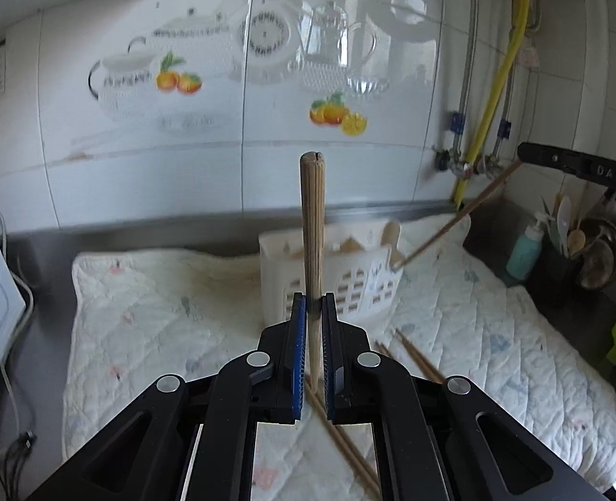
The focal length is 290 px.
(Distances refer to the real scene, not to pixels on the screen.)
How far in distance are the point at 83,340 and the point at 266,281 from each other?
0.979 ft

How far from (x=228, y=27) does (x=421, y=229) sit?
0.492 metres

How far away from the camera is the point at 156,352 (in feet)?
1.099

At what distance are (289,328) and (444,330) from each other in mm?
396

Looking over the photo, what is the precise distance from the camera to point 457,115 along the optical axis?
0.442 metres

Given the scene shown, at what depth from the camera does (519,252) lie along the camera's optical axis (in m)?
0.531

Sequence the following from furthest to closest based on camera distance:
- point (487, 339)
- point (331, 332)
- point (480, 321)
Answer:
point (480, 321) → point (487, 339) → point (331, 332)

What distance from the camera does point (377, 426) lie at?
6.6 cm

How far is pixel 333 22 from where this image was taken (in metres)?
0.329

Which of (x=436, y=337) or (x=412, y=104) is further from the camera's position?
(x=412, y=104)

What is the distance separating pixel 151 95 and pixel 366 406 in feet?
1.375

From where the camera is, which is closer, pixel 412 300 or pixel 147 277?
pixel 147 277

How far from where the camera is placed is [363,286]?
36.0 cm

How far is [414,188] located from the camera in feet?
1.779

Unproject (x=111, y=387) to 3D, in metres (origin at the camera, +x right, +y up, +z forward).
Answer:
(-0.243, -0.176, 0.272)

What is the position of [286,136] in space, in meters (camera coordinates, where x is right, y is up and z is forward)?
(-0.033, 0.169, 0.413)

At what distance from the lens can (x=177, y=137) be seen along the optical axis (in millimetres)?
360
